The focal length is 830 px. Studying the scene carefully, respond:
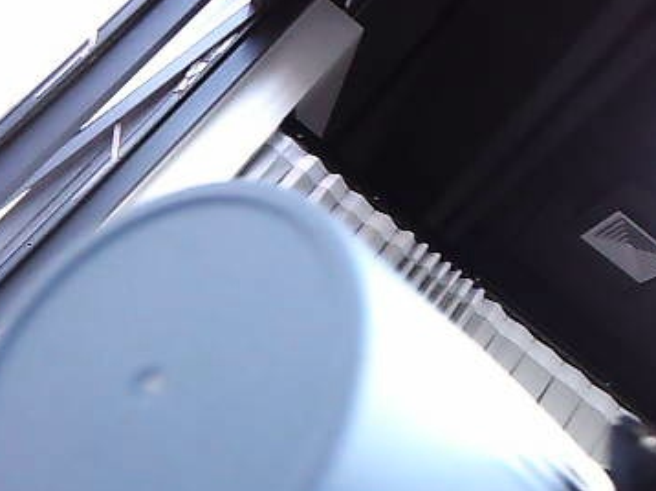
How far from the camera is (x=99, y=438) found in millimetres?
80

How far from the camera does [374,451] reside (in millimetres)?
73

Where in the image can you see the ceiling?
(623, 41)

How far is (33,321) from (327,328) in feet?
0.113

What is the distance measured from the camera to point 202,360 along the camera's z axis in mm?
79

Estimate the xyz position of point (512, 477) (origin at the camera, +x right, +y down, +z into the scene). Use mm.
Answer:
(20, 25, 87)

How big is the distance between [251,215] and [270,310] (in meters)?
0.012

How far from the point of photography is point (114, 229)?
9.2cm

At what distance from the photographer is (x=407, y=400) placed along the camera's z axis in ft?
0.252

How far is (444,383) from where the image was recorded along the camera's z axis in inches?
3.27

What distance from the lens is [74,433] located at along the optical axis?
0.081 m

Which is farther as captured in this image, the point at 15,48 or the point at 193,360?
the point at 15,48

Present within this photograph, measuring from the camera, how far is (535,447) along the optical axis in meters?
0.095

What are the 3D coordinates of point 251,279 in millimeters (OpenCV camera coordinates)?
(-7, 3, 82)

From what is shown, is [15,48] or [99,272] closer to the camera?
[99,272]
